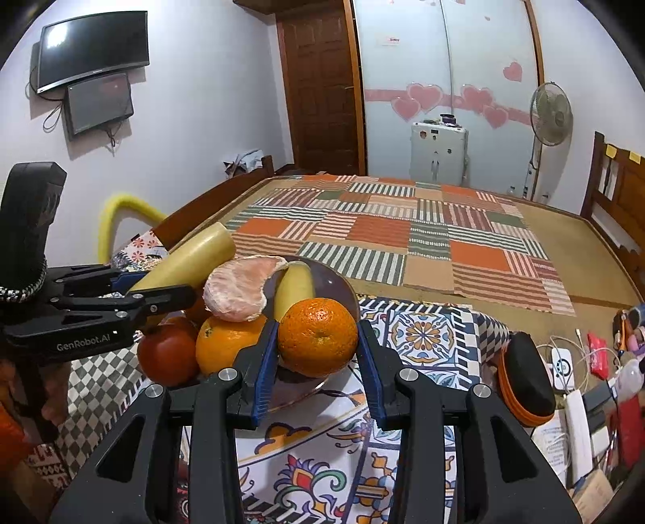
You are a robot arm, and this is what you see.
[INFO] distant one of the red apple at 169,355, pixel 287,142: pixel 287,142
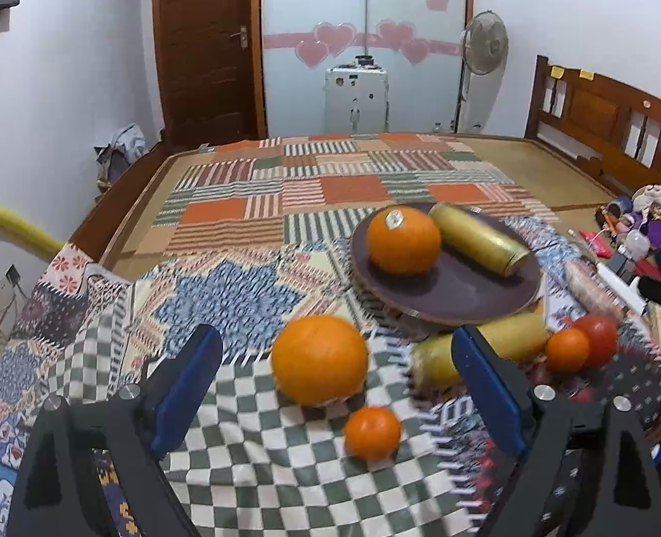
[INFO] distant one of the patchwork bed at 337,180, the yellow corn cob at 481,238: the patchwork bed
